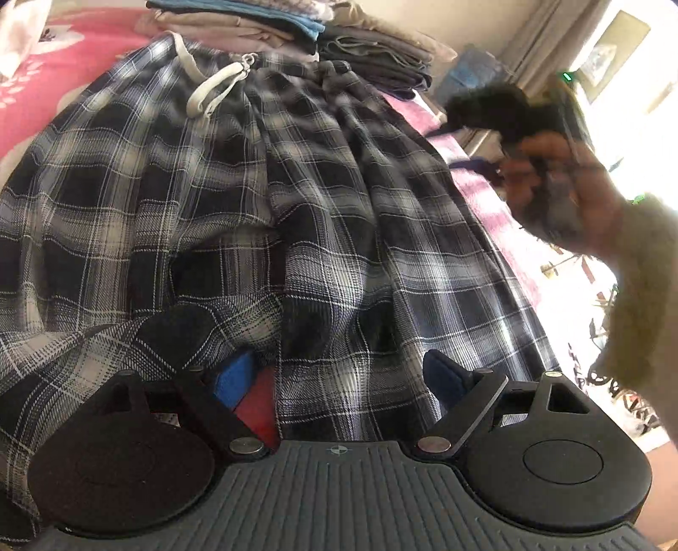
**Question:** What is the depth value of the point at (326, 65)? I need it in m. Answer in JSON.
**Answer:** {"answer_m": 0.362}

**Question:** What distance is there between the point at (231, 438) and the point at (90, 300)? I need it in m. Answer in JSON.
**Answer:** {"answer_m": 0.098}

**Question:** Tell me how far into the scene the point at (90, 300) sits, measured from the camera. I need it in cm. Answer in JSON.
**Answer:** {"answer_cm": 10.7}

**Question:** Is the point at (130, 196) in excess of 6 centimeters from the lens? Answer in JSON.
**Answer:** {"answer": true}

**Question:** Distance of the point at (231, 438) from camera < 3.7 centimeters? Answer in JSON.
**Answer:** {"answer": false}

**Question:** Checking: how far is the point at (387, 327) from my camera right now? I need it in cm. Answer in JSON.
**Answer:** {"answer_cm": 17.2}

